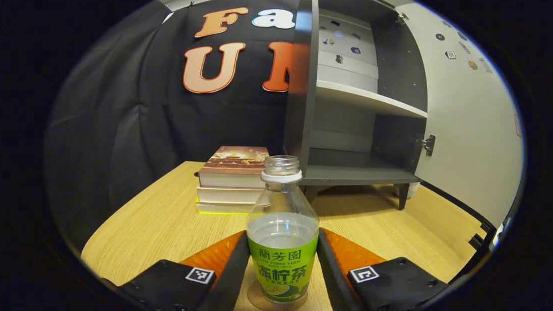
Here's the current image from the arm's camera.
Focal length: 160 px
The bottle located at (283,239) has a depth from the camera of 10.1cm.
The spot at pixel (164,165) has a depth from the camera of 74.9cm.
The spot at pixel (393,200) has a depth from the camera of 40.7cm.
The spot at pixel (385,60) has a depth from the camera of 42.7cm.
The spot at pixel (311,226) has a depth from the camera of 11.1cm.
The spot at pixel (307,270) has a depth from the camera of 10.9cm.
The spot at pixel (265,85) appears at a camera distance of 63.7cm.
The spot at pixel (185,160) is at a depth of 77.1cm.
